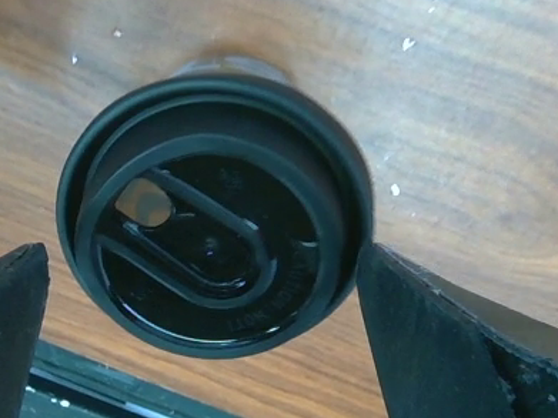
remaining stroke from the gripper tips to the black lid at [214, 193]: 0.7 centimeters
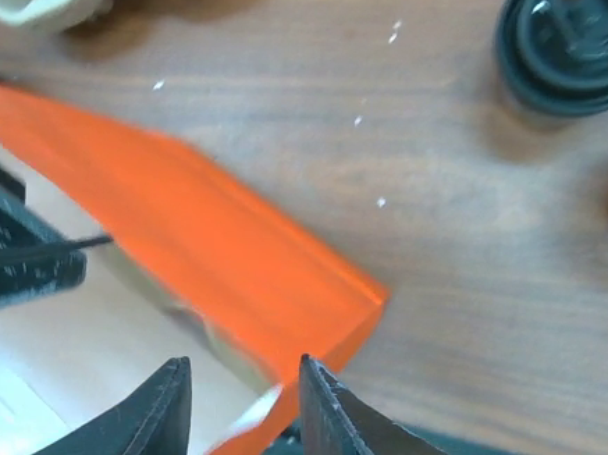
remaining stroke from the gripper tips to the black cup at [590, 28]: 20.3 centimeters
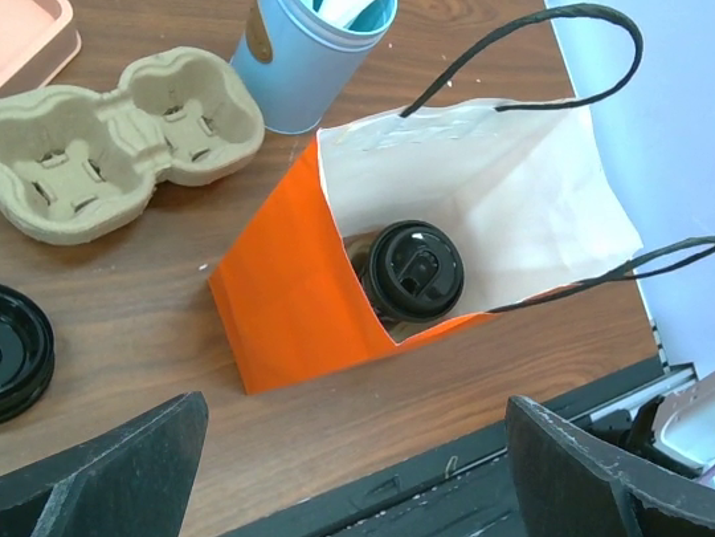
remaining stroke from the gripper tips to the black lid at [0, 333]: 14.7 centimeters
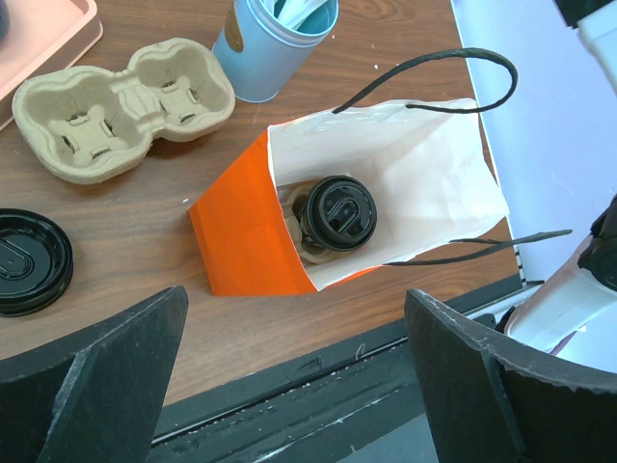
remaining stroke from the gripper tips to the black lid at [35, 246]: 14.5 centimeters
